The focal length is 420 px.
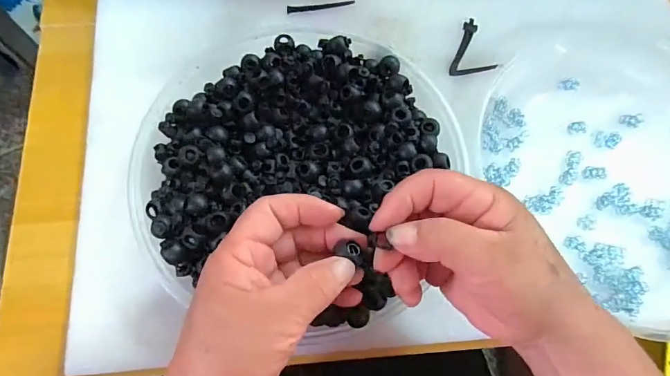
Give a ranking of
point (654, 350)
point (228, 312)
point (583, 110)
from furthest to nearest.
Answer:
point (654, 350)
point (583, 110)
point (228, 312)

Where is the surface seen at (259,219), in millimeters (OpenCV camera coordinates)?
(-38, 16, 211)

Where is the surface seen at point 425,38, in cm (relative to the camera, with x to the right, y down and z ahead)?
(8.2, -13.6, 37.8)

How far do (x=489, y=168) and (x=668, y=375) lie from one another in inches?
13.52

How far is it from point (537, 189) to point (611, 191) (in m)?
0.06

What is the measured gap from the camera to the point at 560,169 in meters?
0.34

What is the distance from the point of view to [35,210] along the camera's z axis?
0.34 meters

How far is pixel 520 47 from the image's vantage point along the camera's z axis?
14.88 inches

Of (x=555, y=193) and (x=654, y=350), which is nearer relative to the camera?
(x=555, y=193)

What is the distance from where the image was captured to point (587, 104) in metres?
0.36

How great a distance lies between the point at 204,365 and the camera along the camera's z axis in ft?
0.61

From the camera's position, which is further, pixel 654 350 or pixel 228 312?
pixel 654 350

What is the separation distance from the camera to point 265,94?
319mm

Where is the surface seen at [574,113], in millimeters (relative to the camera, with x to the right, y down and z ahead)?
(203, -64, 353)

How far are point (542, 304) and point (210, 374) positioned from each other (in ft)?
0.51

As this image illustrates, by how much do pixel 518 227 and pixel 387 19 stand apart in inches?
10.05

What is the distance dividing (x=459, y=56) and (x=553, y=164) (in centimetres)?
12.2

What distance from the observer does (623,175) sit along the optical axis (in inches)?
13.08

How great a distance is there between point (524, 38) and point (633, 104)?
0.359ft

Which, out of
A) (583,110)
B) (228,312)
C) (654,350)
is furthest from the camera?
(654,350)

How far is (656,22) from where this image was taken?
402 millimetres

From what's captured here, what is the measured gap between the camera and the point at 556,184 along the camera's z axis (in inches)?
12.98

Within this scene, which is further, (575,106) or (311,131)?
(575,106)
